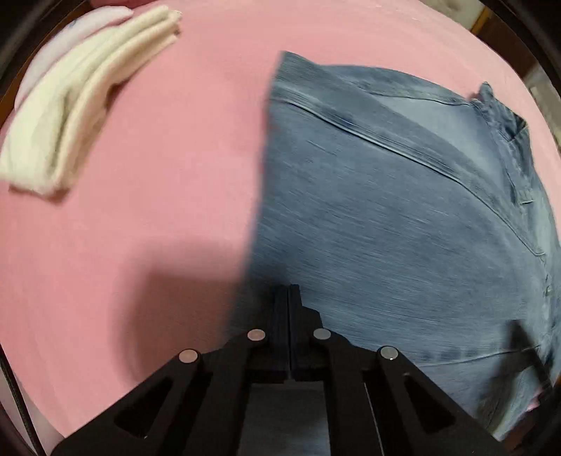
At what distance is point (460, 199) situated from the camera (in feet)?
0.384

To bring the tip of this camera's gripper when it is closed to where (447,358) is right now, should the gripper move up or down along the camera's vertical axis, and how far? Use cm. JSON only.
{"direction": "down", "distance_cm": 5.9}

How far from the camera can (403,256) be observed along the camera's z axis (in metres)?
0.117

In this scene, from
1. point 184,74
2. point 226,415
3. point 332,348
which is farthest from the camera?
point 184,74

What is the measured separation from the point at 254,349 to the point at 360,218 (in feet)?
0.283

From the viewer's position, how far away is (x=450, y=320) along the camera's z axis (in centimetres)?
11.6

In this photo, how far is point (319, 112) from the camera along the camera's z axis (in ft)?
0.380

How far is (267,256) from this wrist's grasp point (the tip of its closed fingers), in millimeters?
34

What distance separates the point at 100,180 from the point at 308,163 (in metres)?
0.117

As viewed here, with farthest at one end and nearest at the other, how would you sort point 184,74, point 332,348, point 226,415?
point 184,74 > point 332,348 > point 226,415

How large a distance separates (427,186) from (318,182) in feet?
0.252

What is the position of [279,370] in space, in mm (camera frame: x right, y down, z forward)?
(0, 46, 66)

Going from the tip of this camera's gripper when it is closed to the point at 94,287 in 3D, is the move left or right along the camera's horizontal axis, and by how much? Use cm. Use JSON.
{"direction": "left", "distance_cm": 9.3}

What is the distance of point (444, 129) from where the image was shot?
0.396ft

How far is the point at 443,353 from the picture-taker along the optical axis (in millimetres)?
114

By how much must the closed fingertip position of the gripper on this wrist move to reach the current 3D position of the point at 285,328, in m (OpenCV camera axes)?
(0.002, 0.001, -0.048)

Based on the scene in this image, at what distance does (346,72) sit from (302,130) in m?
0.070

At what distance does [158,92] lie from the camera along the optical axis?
97 millimetres

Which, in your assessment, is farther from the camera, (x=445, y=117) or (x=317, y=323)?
(x=445, y=117)

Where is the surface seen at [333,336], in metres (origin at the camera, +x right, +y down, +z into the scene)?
(0.020, 0.037, 0.075)

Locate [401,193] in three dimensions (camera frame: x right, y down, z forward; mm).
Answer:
(74, -27, 116)

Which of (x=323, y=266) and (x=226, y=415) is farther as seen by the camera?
(x=323, y=266)

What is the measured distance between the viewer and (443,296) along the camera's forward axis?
117 mm

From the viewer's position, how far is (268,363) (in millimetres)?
67

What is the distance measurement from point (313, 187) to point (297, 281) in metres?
0.050

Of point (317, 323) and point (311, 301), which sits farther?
point (311, 301)

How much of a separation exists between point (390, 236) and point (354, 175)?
0.135ft
